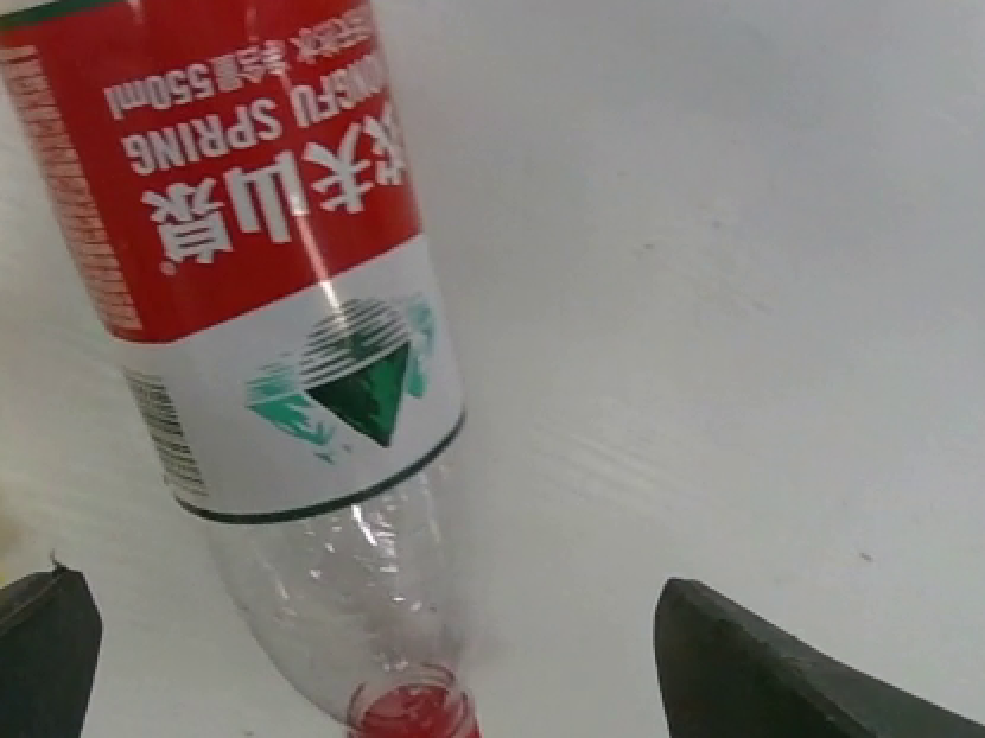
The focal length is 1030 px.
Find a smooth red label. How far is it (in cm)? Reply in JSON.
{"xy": [198, 79], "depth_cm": 14.8}
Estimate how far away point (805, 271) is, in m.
0.25
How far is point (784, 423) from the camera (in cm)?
27.3
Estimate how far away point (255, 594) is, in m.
0.20
